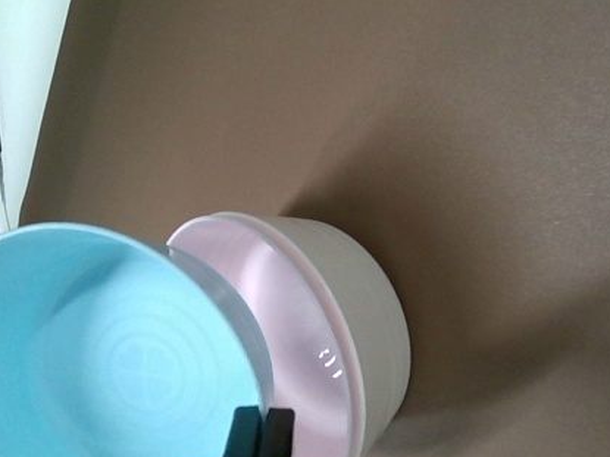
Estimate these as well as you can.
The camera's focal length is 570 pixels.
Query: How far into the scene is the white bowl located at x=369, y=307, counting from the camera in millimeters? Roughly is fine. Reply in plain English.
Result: From where the picture was taken, the white bowl located at x=369, y=307 is about 203 mm away.
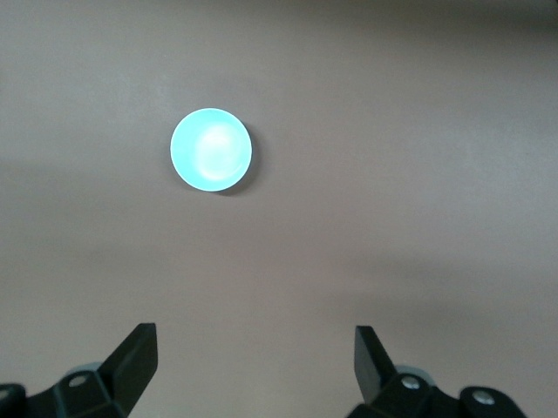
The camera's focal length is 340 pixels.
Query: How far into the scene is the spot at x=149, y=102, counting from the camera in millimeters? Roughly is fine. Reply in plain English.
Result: From where the picture was taken, the spot at x=149, y=102 is about 532 mm away.
